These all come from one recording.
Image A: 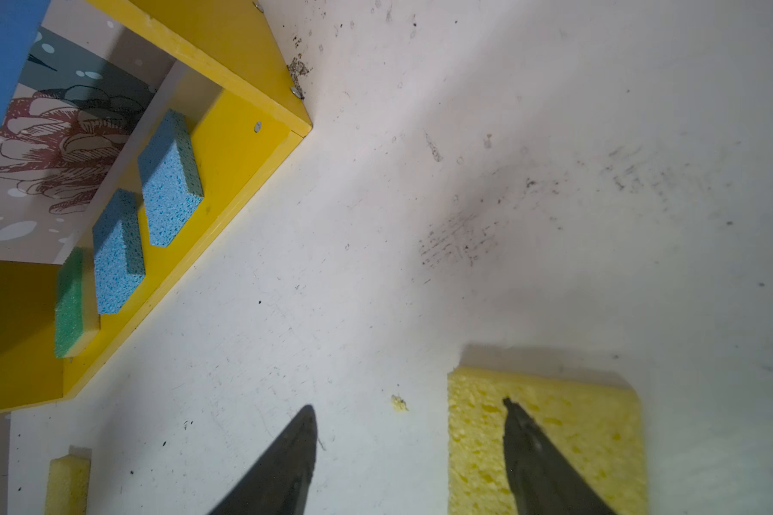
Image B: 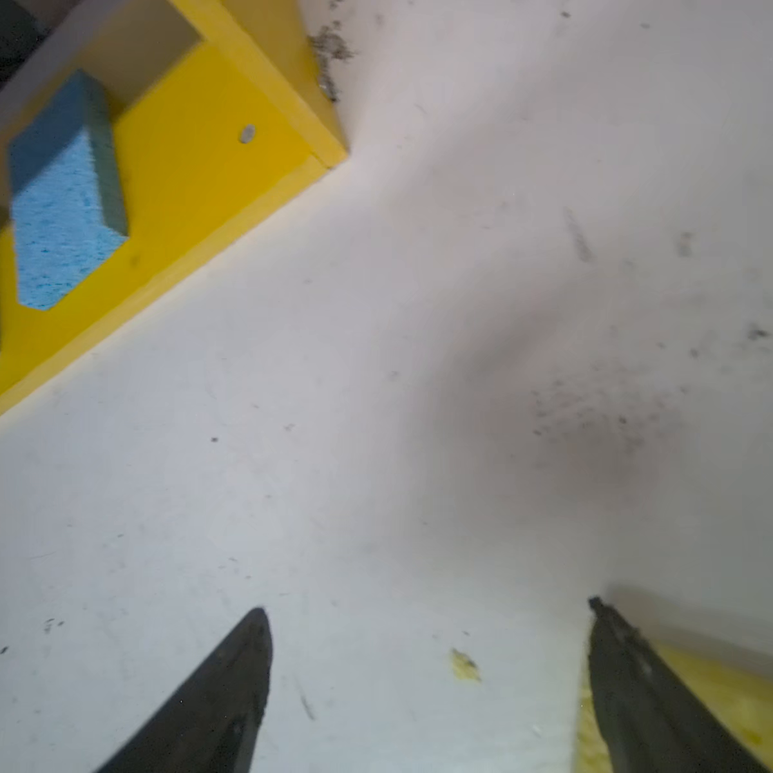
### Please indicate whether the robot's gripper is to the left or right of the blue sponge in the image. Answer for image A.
Right

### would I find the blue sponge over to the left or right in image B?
Left

